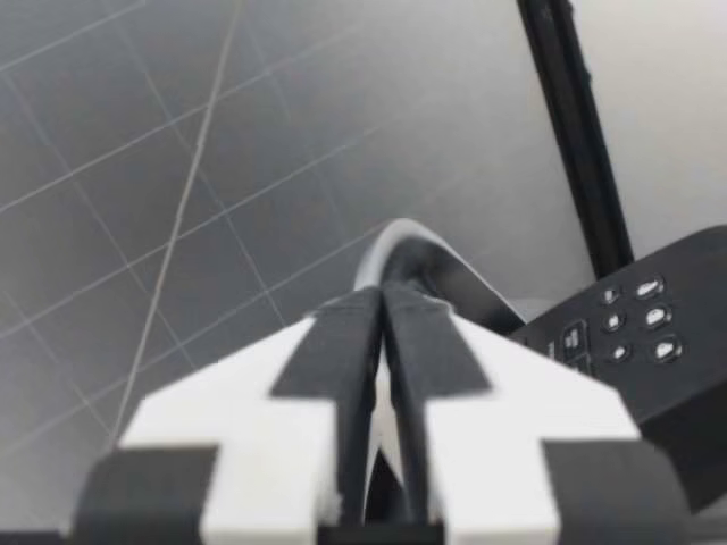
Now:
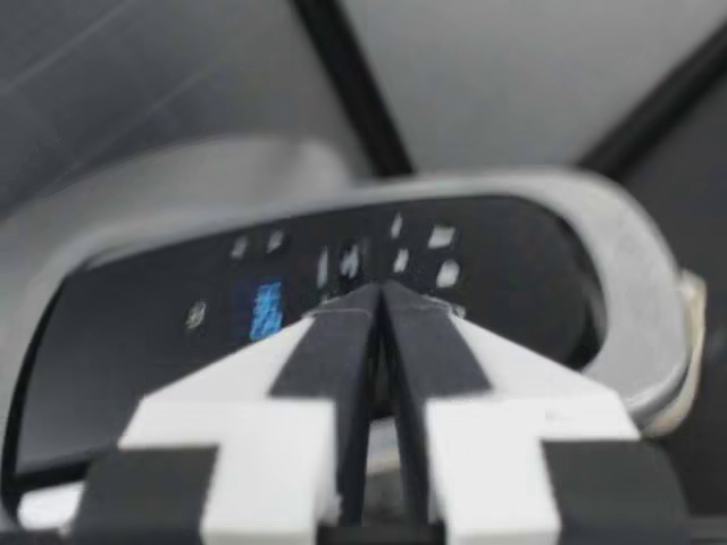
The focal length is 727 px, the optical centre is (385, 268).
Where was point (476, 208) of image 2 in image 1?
out of view
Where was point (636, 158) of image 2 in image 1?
out of view
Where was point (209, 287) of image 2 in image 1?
hidden
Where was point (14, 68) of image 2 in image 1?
[356, 224]
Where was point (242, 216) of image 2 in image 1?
hidden
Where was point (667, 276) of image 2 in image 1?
out of view
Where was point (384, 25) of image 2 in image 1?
[646, 222]
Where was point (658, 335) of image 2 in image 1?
out of view
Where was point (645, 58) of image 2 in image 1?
out of view
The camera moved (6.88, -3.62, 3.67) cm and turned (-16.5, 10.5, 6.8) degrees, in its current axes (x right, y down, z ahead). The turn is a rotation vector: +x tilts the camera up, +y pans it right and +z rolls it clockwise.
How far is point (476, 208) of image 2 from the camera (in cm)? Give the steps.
Same point in image 1: out of view, so can't triangulate
Depth ≈ 22.8 cm
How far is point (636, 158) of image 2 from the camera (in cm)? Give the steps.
Same point in image 1: out of view, so can't triangulate
Depth ≈ 59.7 cm
